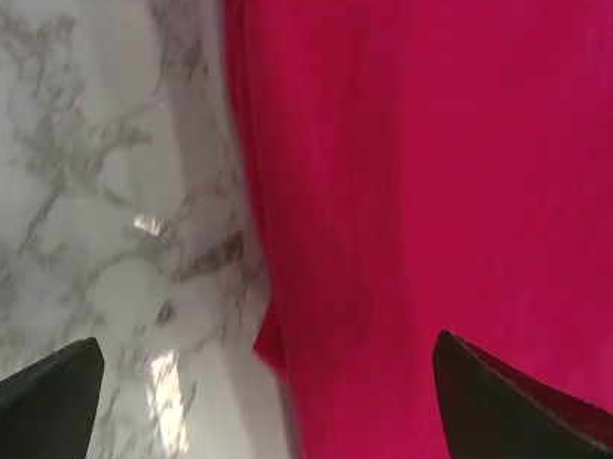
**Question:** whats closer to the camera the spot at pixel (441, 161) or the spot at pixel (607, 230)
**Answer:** the spot at pixel (441, 161)

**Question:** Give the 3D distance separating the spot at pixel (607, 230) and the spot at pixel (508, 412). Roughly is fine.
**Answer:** ~16 centimetres

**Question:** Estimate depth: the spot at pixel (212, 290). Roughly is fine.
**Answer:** ~18 centimetres

